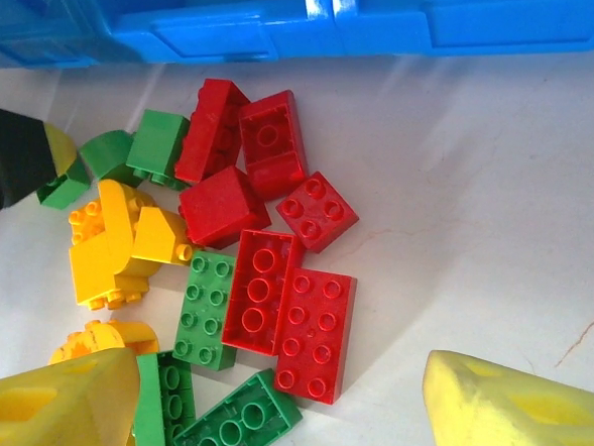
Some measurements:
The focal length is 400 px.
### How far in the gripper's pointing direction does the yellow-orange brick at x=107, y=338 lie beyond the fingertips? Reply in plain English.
The yellow-orange brick at x=107, y=338 is 11 centimetres ahead.

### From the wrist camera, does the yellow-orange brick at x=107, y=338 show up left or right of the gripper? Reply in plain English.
That's left.

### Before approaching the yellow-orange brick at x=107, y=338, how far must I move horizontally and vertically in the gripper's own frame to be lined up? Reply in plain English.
The gripper should go 10 centimetres left and 9 centimetres down.

